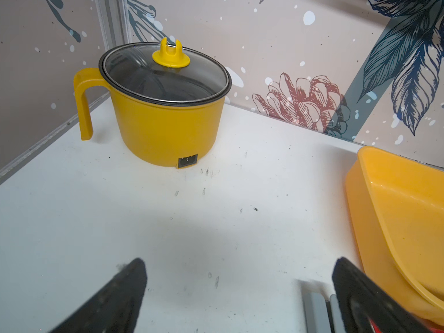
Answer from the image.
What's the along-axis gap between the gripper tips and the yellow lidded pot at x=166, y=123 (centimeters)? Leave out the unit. 17.4
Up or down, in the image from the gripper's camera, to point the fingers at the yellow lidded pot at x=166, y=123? up
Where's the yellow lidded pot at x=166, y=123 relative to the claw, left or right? left
